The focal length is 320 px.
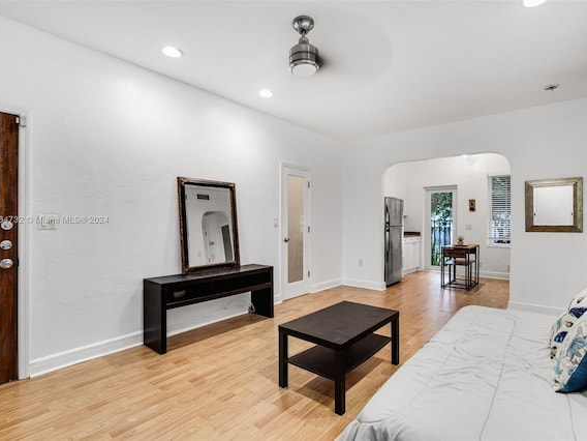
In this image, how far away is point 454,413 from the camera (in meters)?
1.15

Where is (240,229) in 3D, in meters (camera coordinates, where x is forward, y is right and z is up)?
(4.21, -0.69, -0.12)

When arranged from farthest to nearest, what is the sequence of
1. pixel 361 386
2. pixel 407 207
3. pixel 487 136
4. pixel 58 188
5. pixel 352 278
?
pixel 407 207, pixel 352 278, pixel 487 136, pixel 58 188, pixel 361 386

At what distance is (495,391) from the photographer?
129 centimetres

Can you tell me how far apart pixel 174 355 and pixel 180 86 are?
110 inches

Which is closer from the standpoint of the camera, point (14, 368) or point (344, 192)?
point (14, 368)

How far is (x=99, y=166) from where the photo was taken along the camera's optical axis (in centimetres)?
300

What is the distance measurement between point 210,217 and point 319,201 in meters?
2.29

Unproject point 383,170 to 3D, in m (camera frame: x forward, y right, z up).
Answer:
(5.60, 1.62, 0.89)

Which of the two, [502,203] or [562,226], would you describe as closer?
[562,226]

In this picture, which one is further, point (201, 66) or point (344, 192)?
point (344, 192)

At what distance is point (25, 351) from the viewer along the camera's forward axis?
257 cm

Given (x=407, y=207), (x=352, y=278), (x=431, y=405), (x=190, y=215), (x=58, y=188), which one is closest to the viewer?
(x=431, y=405)

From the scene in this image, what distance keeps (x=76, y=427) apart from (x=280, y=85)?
3.43 m

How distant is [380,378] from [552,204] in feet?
11.0

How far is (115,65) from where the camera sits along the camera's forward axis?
3087mm

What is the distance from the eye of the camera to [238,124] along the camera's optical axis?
13.7ft

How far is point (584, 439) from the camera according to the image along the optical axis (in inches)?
39.3

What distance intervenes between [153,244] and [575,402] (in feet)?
11.1

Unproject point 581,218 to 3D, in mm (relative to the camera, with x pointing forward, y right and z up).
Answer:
(3767, 3548, 19)

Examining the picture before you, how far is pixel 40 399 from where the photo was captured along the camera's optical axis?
7.49 feet

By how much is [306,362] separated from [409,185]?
261 inches

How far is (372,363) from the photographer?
8.81ft
